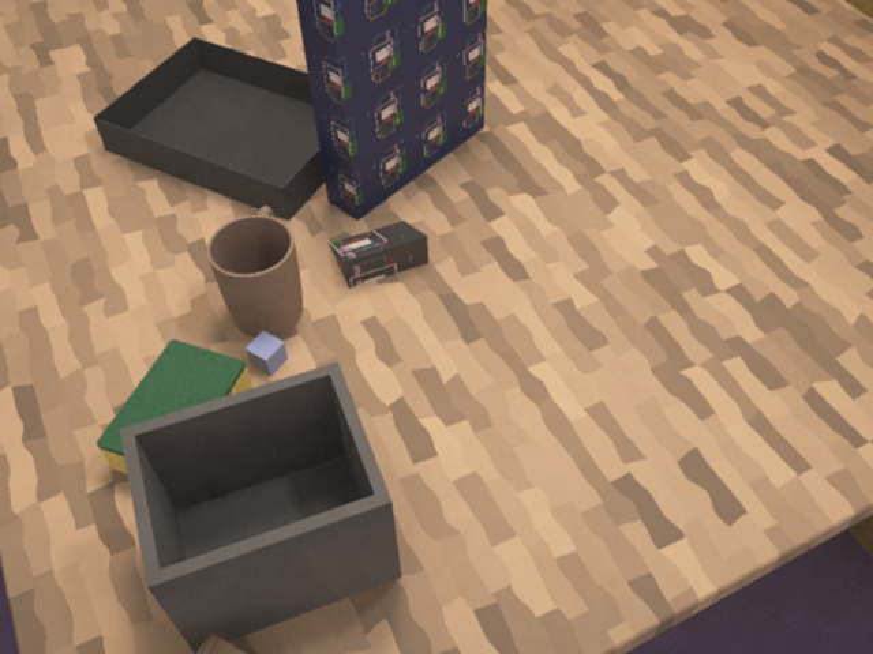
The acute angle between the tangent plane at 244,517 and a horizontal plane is 0°.
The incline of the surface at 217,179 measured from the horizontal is 90°.
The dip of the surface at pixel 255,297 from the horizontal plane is 88°.
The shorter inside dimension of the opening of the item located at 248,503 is 0.103 meters.
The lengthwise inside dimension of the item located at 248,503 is 0.138 meters.
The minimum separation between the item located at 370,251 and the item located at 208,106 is 0.054 meters.
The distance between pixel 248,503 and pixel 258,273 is 0.189 meters.
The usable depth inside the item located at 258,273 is 0.086 meters.
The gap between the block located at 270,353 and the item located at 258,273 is 0.008 meters.
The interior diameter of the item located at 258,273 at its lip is 0.069 meters.
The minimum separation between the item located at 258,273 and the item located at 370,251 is 0.044 meters.
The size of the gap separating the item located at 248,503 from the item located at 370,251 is 0.178 meters.
